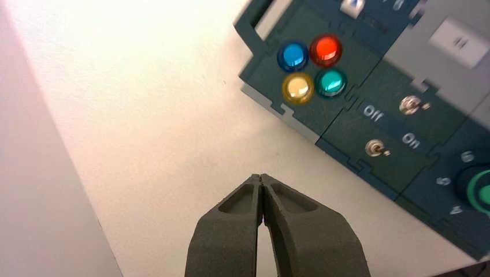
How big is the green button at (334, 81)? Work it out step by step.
Real span: about 2.3 cm
Endpoints: (321, 88), (343, 77)
Apparent span = sqrt((343 - 321)^2 + (88 - 77)^2) = 25 px
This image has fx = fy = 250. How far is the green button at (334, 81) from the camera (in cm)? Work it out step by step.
Depth = focal length * real span / apparent span = 250 * 2.3 / 25 = 23.0 cm
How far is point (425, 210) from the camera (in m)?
0.247
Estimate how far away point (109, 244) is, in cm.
41.3
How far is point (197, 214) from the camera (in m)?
0.382
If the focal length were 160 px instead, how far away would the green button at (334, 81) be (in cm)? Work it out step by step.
Depth = focal length * real span / apparent span = 160 * 2.3 / 25 = 14.7 cm
